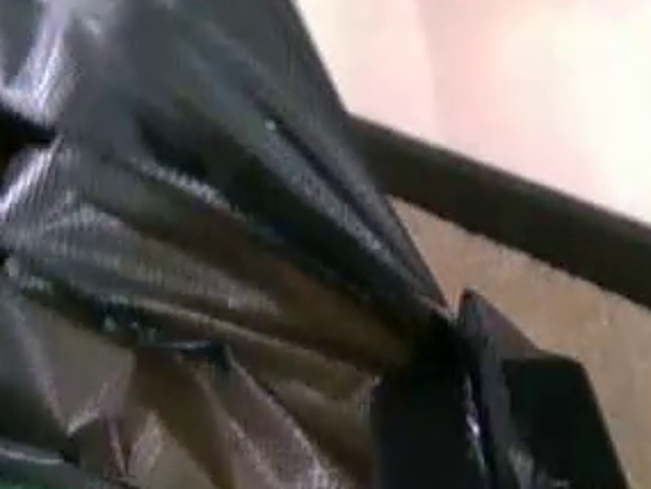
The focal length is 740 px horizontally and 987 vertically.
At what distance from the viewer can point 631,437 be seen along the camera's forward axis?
0.425 metres

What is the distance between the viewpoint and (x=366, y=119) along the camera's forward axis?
1.927 ft

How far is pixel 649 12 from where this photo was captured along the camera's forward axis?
0.386 meters

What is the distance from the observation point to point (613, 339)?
0.466 meters

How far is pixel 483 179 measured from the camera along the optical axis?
1.760 feet

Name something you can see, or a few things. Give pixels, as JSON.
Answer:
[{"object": "bag", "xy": [5, 238]}]

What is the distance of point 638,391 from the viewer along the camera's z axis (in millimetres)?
441

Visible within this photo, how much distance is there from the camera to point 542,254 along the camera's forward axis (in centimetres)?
52.5

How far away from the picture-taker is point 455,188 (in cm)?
55.9
